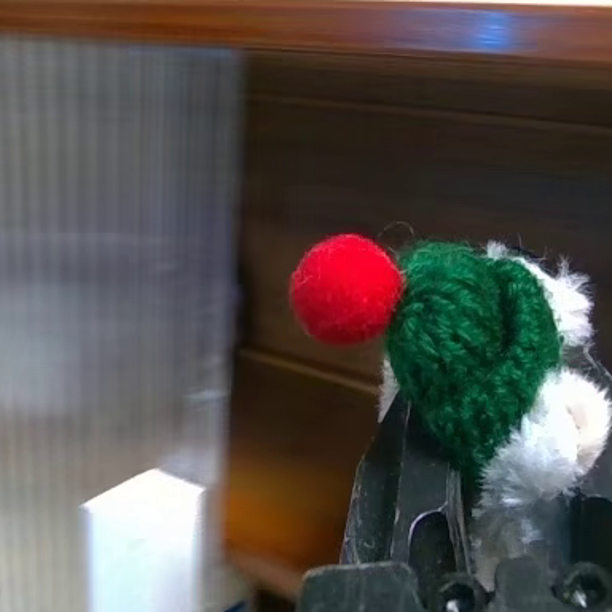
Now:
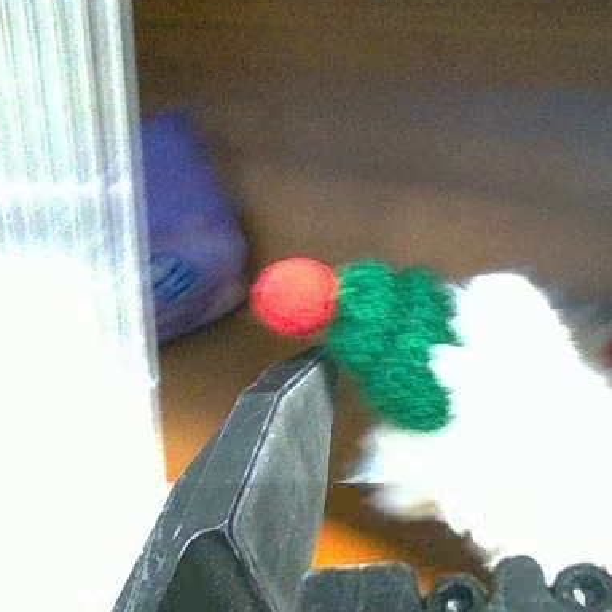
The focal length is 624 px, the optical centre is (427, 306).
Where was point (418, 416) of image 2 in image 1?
moved
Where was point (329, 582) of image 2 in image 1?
on the gripper
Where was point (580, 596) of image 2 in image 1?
on the gripper
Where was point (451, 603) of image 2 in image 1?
on the gripper
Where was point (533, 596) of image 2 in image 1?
on the gripper
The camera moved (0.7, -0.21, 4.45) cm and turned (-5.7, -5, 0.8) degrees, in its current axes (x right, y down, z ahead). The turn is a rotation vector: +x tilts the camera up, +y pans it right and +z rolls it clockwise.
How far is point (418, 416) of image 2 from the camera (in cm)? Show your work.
Match in image 1: it moved, so can't triangulate
Estimated depth ~ 11.7 cm
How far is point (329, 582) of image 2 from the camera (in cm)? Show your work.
Match in image 1: it moves with the camera, so can't triangulate
Estimated depth ~ 6.2 cm
